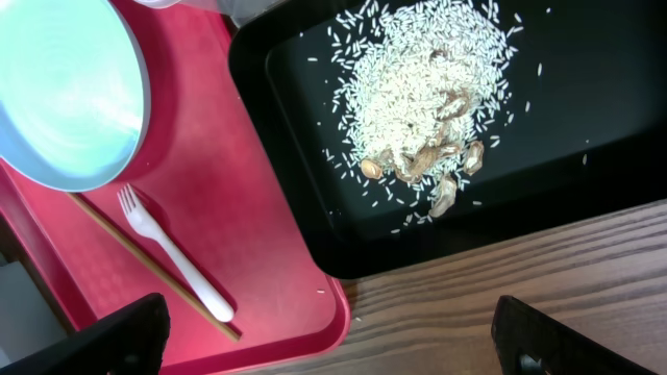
the blue-white plate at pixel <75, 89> left/right of gripper	left
the red tray at pixel <200, 171> observed depth (meters)	0.288
the black tray at pixel <596, 95> offset from the jaw tips along pointing direction (meters)	0.149
vertical fingertip jog to the blue-white plate in wrist frame (meters; count up as positive)	+0.028
Up/down to aim the fingers at the black tray at pixel <596, 95> (camera frame)	up
the red tray at pixel <200, 171> left/right from fingers (meters; use signs: + is left)	+0.112
